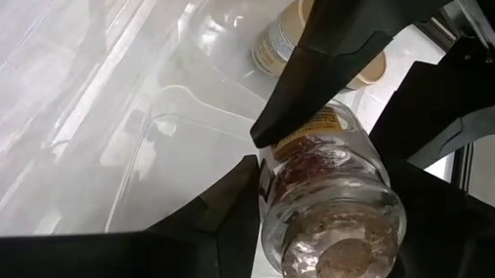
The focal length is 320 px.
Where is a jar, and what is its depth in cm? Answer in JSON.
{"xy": [332, 210], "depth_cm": 7.5}
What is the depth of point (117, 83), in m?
0.309
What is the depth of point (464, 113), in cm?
11.6
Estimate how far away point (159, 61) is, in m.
0.332
